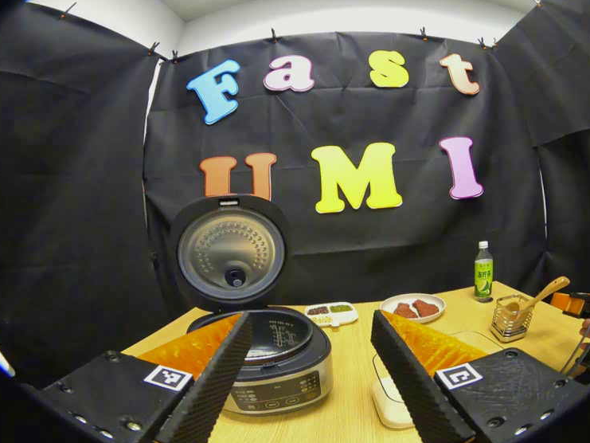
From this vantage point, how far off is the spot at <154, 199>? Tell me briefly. Approximately 0.986 metres.
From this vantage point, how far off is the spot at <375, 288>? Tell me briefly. Approximately 0.969 metres.
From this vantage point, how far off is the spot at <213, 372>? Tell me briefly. Approximately 0.086 metres.
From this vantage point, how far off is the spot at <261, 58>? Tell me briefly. Approximately 0.991 metres.
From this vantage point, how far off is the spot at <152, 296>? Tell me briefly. Approximately 0.921 metres.
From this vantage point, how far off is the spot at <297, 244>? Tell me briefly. Approximately 1.000 metres.
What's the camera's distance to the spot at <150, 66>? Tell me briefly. It's about 0.928 metres away.
